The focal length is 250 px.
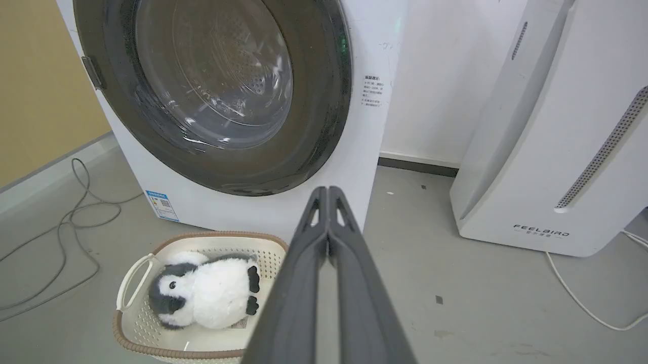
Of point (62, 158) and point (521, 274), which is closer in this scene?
point (521, 274)

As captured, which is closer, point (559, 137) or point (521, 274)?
point (559, 137)

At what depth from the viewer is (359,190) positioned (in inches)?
19.45

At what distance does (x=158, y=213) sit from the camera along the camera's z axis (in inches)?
28.02

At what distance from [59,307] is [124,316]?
31.7 cm

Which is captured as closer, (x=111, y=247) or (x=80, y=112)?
(x=111, y=247)

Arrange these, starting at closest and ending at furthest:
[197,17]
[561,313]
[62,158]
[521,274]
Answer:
[197,17] → [561,313] → [521,274] → [62,158]

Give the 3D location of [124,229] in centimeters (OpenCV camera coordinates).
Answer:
(-60.3, 15.1, 72.9)

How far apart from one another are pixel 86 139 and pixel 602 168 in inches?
64.13

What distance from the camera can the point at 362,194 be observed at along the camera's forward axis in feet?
1.64

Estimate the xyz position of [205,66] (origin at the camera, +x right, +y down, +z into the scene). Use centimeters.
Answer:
(-22.1, -21.1, 45.8)

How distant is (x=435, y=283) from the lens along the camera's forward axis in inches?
24.68

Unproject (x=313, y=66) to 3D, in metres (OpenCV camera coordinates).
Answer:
(-0.015, -0.159, 0.348)

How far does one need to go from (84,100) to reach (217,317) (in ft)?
3.39

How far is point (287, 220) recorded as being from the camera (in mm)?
595

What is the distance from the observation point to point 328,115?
0.37m

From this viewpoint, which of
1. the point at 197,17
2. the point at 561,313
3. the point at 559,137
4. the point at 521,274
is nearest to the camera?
the point at 197,17

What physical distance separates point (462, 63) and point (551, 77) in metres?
0.35

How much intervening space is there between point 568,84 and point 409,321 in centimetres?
56.4

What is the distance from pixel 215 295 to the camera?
46.5 centimetres

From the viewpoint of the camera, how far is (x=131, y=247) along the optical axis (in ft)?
2.23

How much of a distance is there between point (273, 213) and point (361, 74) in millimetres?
370

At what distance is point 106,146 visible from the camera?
106.1 cm
